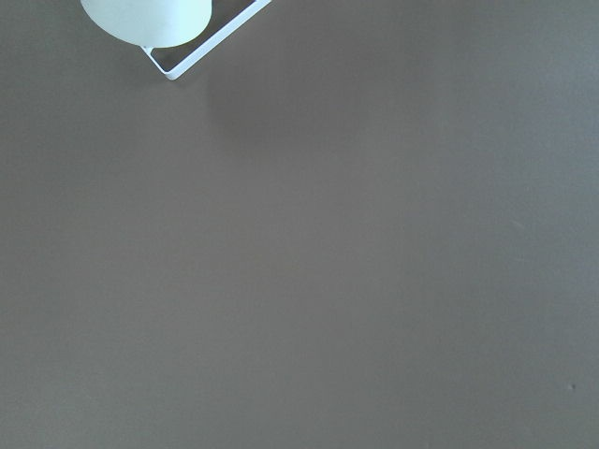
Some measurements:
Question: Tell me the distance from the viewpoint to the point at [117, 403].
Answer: The camera is 34 centimeters from the point at [117, 403].

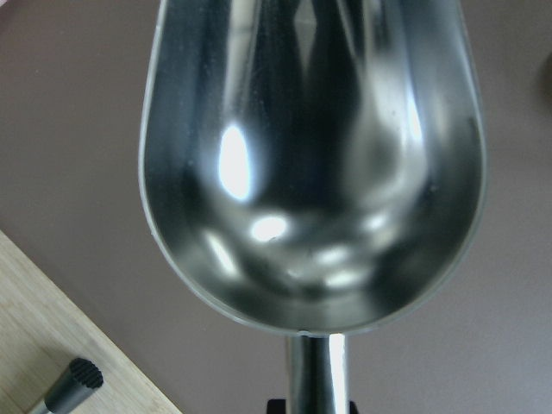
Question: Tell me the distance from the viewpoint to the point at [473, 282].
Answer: The camera is 36 centimeters from the point at [473, 282].

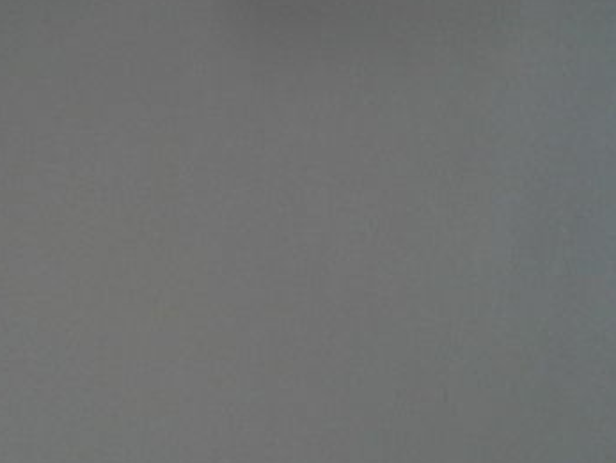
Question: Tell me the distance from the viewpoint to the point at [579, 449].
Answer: The camera is 35 centimeters from the point at [579, 449].

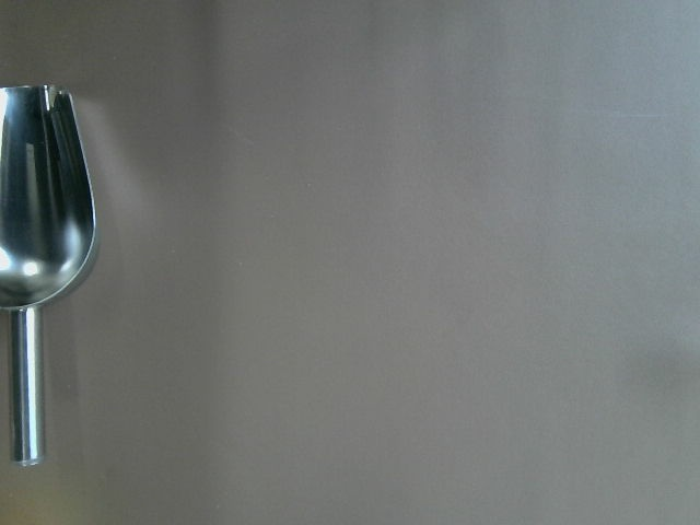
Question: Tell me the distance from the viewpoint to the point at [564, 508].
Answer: The camera is 38 centimeters from the point at [564, 508].

